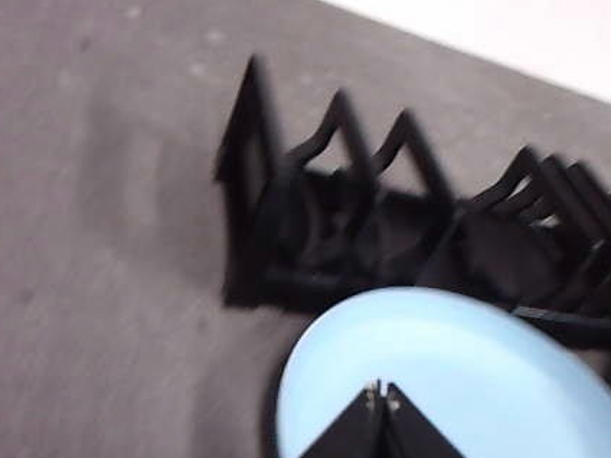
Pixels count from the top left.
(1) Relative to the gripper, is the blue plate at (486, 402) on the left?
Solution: No.
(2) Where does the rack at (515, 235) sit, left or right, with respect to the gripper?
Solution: For the rack at (515, 235), it's right.
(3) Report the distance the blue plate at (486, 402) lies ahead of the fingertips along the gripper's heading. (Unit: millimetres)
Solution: The blue plate at (486, 402) is 185 mm ahead.
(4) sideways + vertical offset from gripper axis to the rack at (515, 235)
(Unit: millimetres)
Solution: Shift 90 mm to the right and 58 mm down.
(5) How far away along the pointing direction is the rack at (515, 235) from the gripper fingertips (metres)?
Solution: The rack at (515, 235): 0.306 m.
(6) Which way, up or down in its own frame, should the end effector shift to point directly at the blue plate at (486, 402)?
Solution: It's down.
